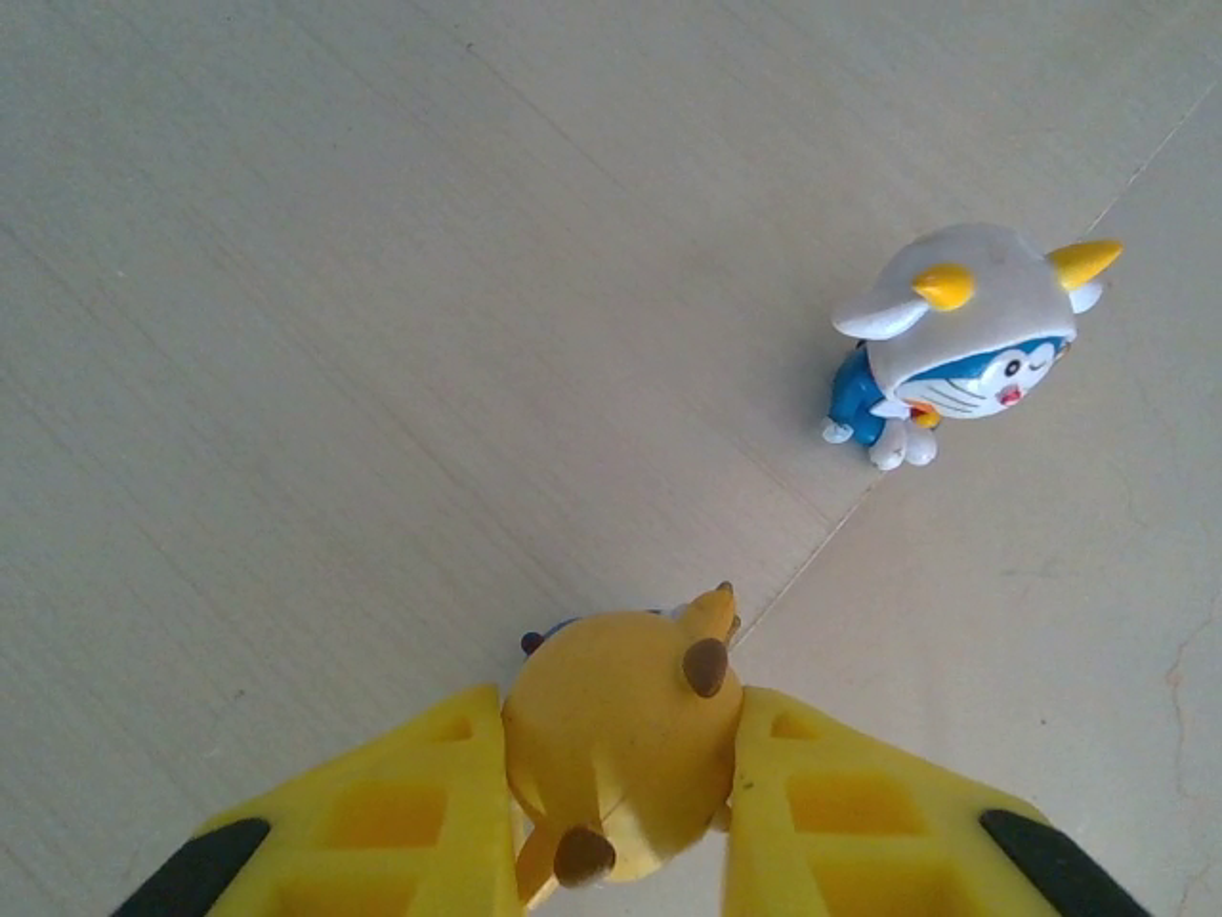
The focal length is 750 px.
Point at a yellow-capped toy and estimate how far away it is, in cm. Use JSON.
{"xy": [621, 711], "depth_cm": 7.8}
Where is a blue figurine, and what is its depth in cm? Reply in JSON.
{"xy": [965, 323], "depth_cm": 10.2}
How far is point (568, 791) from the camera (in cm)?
7.6
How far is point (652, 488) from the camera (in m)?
0.133
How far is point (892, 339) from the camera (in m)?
0.109
